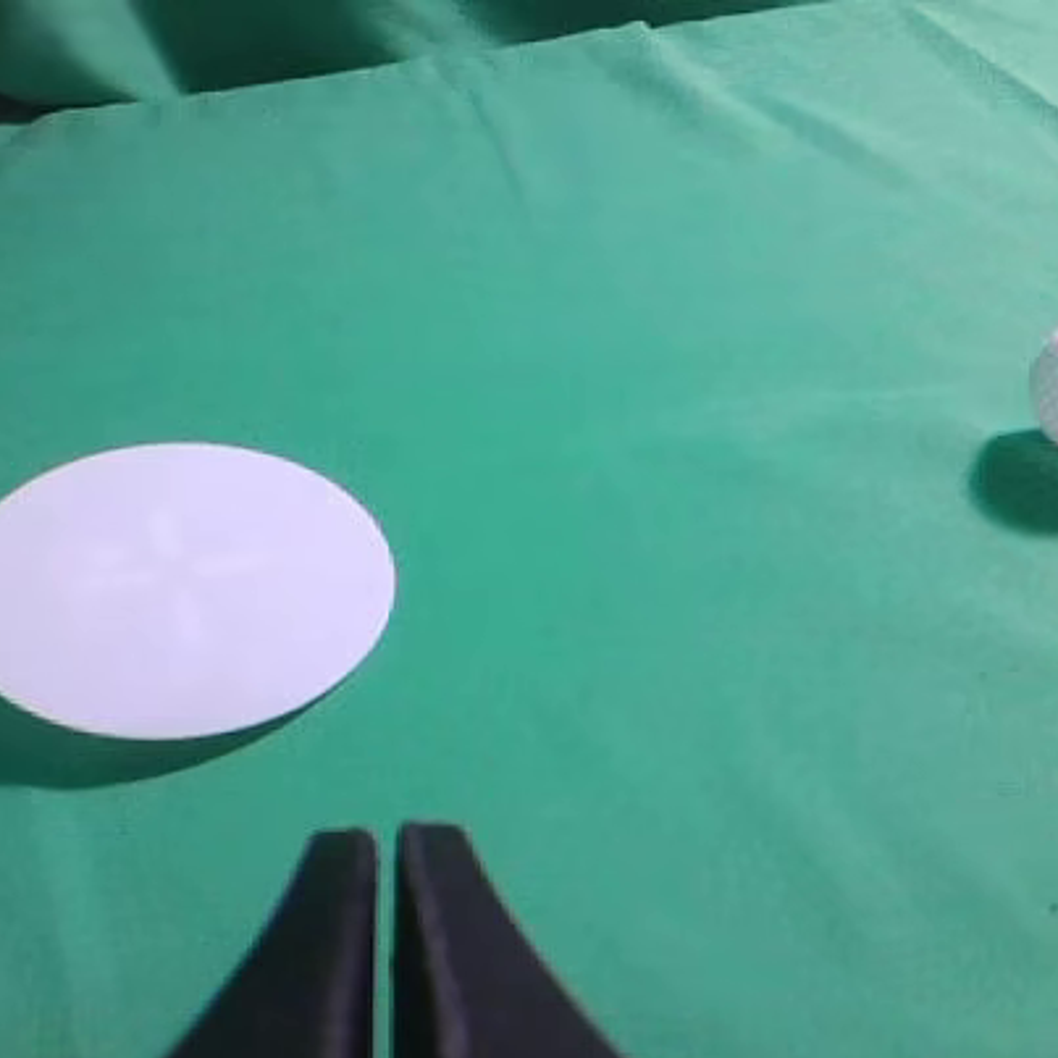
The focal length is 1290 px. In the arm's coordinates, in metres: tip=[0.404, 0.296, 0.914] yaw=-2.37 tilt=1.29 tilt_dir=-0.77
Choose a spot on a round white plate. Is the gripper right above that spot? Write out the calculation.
Round white plate: pixel (185, 589)
Going straight down, the gripper lands: below the image
Offset right in the image ≈ -0.063 m
Offset up in the image ≈ 0.195 m
Image right, in the arm's axes = (cos(yaw), sin(yaw)) = (cos(-2.37), sin(-2.37)) = (-0.717, -0.697)
Image up, in the arm's axes = (-sin(yaw), cos(yaw)) = (0.697, -0.717)
Move = offset right * image right + offset up * image up = -0.063 * (-0.717, -0.697) + 0.195 * (0.697, -0.717) = (0.181, -0.096) m
New position = tip + move = (0.404, 0.296) + (0.181, -0.096) = (0.585, 0.200) m
Distance to move = sqrt(0.181^2 + (-0.096)^2) = 0.205 m
Lined up (within 0.02 m)? 0.205 >= 0.02, so no
